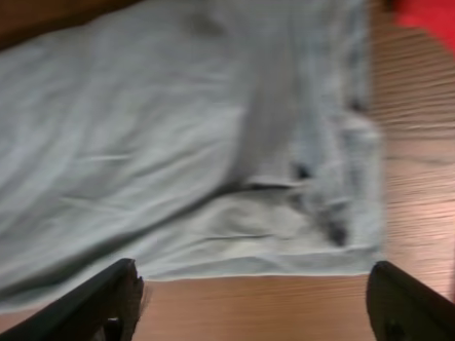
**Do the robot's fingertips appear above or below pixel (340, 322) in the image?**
Above.

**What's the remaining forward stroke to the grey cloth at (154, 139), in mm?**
91 millimeters.

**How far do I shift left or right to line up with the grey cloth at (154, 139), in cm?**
Left by 5.2 centimeters.

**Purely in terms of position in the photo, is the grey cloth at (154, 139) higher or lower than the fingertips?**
Higher.

